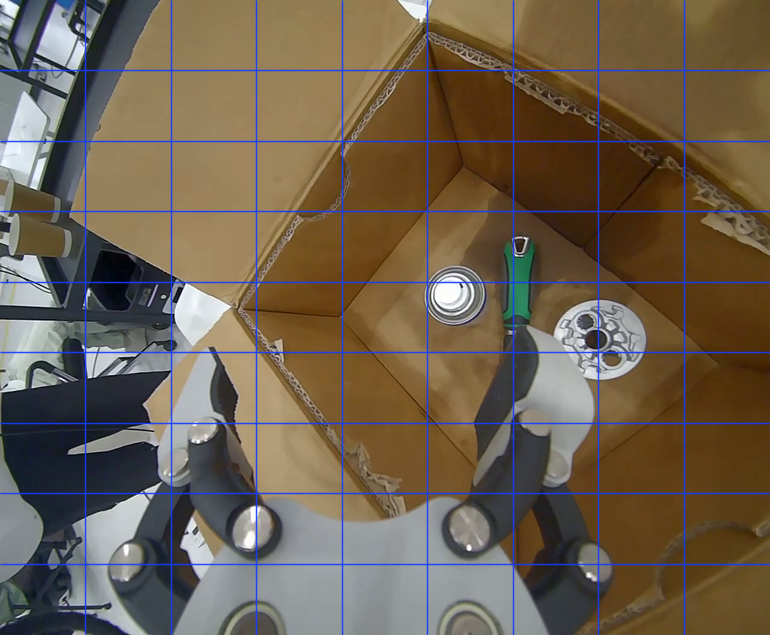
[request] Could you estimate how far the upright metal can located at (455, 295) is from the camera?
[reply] 0.197 m.
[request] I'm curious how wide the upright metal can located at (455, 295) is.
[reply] 0.044 m.
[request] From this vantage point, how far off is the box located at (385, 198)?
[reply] 0.251 m.
